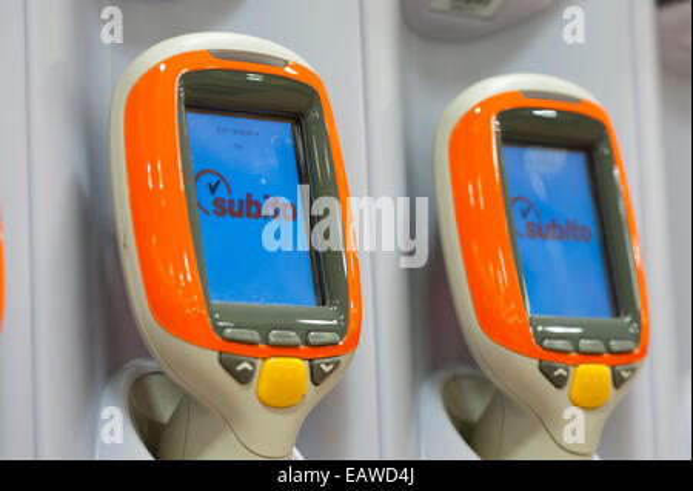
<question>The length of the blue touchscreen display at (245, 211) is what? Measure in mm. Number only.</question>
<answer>67</answer>
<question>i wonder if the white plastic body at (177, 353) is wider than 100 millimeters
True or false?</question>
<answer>false</answer>
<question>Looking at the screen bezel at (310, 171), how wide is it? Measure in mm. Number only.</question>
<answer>52</answer>
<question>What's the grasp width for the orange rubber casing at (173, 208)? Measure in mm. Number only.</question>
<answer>72</answer>
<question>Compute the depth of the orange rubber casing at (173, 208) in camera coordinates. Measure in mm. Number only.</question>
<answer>480</answer>
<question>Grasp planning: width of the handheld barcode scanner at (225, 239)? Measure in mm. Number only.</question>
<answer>77</answer>
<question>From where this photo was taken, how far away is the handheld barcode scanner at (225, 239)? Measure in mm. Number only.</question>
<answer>501</answer>
